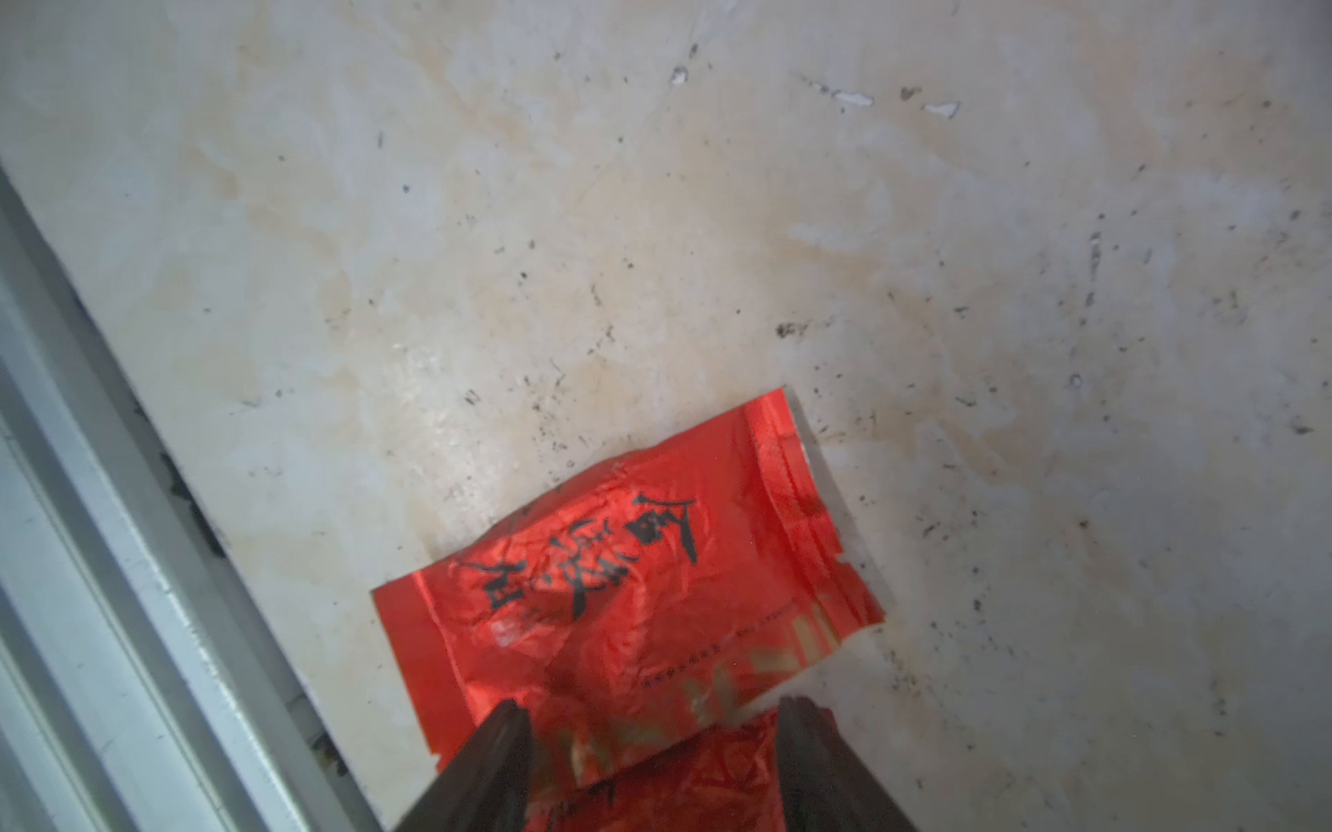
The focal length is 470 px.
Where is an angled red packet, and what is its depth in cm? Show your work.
Position in the image: (659, 591)
Edge pixels: (417, 712), (825, 510)
Size in the image = √((825 − 417)² + (712 − 510)²) = 455 px
True size ≈ 9.7 cm
Depth = focal length × true size / size in the image = 470 × 9.7 / 455 = 10.0 cm
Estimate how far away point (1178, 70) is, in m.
0.111
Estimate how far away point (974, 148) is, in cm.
11.3
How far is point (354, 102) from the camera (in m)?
0.116
